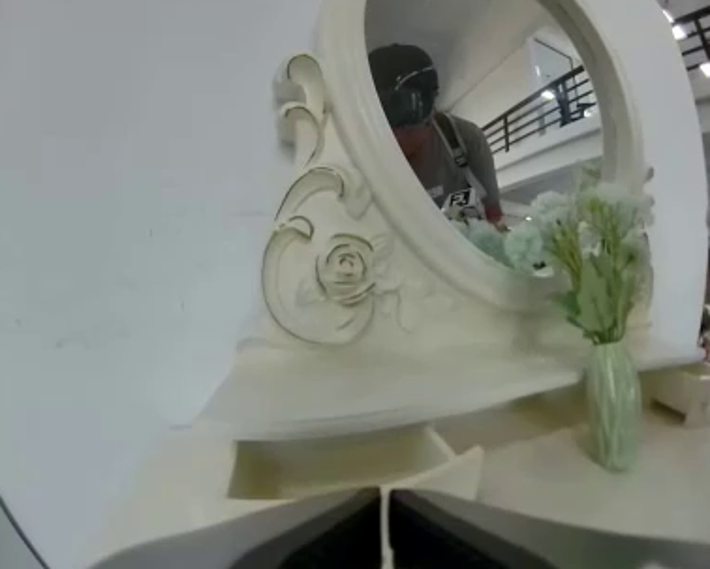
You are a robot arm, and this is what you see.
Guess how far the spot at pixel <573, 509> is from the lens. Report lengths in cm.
14.4 centimeters.
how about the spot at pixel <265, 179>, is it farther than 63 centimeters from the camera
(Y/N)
N.
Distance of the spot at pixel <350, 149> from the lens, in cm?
27.4 centimeters.
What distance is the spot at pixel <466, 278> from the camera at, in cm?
29.9 centimeters.
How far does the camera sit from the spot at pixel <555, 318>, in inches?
12.8 inches.
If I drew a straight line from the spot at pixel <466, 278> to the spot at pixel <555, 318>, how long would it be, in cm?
15.2 centimeters.
